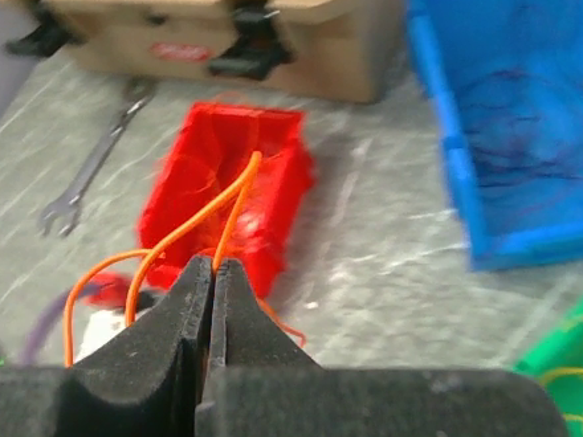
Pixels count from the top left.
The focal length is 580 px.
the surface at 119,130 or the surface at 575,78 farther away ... The surface at 119,130.
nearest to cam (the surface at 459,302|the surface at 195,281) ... The surface at 195,281.
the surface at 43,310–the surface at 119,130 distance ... 9.0 inches.
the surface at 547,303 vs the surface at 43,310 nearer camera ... The surface at 547,303.
